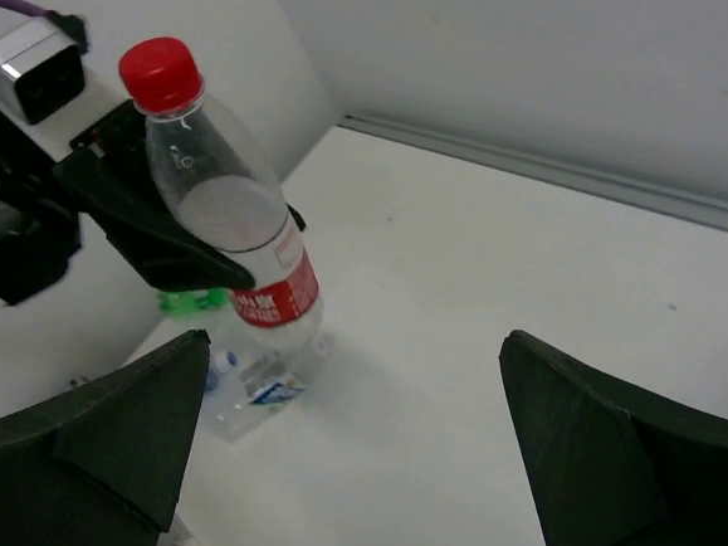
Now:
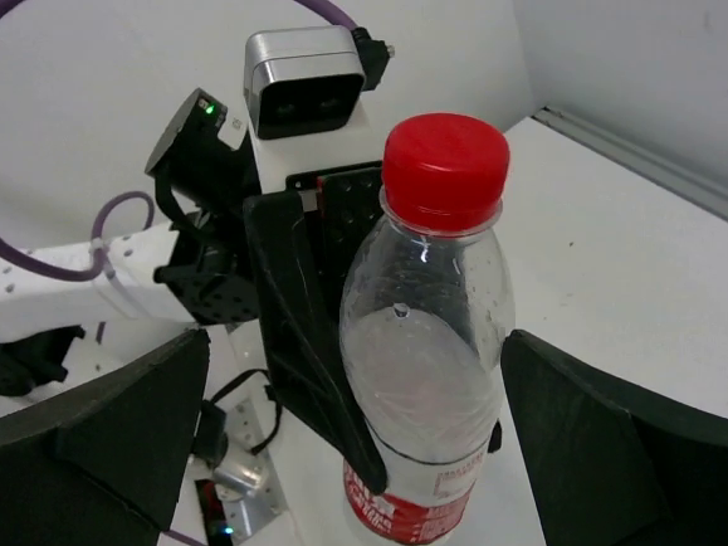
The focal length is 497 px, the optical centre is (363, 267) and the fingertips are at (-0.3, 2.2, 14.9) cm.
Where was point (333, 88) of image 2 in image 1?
[61, 63]
